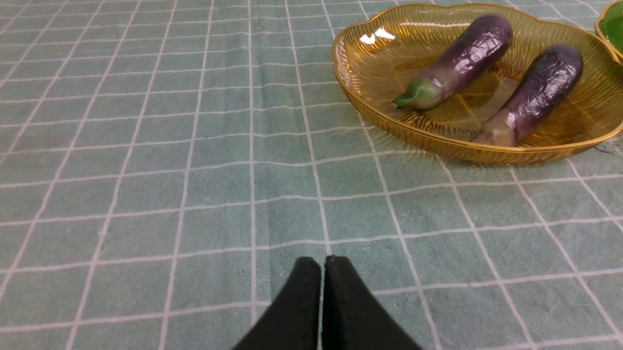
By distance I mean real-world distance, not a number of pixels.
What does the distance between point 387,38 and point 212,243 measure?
28.3cm

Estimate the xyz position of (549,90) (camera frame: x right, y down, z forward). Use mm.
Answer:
(184, -70, 344)

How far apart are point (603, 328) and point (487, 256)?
0.068m

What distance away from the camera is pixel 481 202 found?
0.301m

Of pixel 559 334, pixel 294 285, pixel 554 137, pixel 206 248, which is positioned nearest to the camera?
pixel 294 285

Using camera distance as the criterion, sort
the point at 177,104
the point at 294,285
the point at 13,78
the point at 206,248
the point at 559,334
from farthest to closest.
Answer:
the point at 13,78 > the point at 177,104 > the point at 206,248 > the point at 559,334 > the point at 294,285

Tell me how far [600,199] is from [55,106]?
1.475ft

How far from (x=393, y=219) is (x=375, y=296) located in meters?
0.060

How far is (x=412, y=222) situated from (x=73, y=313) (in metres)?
0.207

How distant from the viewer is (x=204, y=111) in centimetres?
38.8

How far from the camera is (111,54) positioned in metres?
0.473

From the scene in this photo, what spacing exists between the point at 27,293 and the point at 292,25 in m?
0.395

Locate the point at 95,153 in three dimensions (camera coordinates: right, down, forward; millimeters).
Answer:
(-171, -21, 347)

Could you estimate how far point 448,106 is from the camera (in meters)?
0.388

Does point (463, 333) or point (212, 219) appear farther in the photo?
point (212, 219)

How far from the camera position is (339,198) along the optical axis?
306 millimetres

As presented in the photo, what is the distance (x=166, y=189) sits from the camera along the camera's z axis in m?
0.315

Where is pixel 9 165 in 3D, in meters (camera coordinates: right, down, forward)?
(-0.233, -0.012, 0.337)

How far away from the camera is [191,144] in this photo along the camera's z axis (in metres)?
0.353

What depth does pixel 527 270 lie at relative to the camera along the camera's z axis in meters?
0.262

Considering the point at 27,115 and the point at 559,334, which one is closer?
the point at 559,334

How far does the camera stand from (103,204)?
0.305 m
